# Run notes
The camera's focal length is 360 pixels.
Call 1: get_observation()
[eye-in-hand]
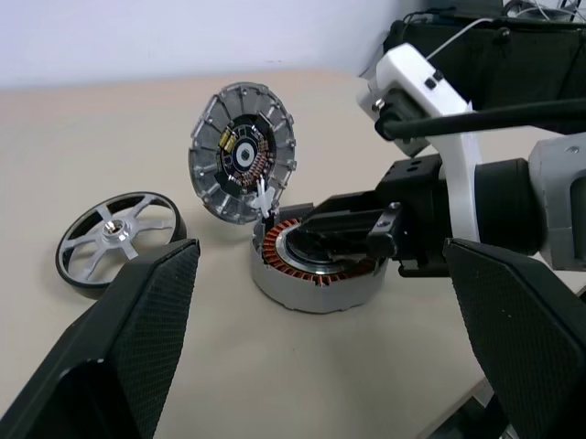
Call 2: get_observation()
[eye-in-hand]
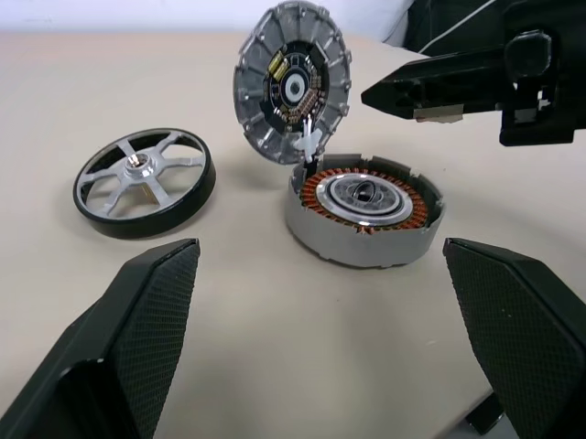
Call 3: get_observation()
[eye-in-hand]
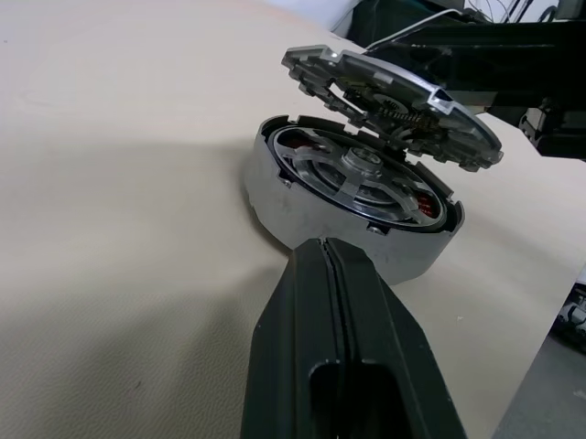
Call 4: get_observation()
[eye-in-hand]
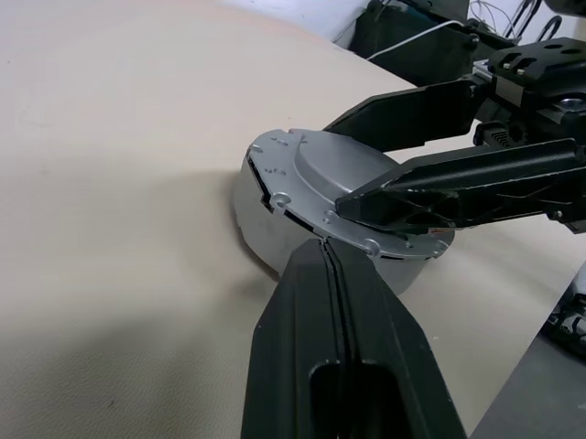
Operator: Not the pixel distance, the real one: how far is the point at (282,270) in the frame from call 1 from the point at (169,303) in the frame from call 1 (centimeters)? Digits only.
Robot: 14.8
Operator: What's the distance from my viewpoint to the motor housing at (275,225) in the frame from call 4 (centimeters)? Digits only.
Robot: 12.9
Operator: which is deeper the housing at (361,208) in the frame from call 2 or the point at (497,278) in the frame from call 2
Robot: housing at (361,208) in the frame from call 2
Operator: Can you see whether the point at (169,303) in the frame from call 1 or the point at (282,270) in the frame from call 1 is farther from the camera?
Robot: point at (282,270) in the frame from call 1
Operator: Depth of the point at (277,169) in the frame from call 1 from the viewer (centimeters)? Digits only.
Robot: 27.0
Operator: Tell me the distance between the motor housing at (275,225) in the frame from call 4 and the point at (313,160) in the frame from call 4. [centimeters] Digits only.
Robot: 3.3
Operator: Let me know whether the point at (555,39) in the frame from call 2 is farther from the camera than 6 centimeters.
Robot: Yes
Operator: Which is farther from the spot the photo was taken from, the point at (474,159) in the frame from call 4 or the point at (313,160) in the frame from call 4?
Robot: point at (313,160) in the frame from call 4
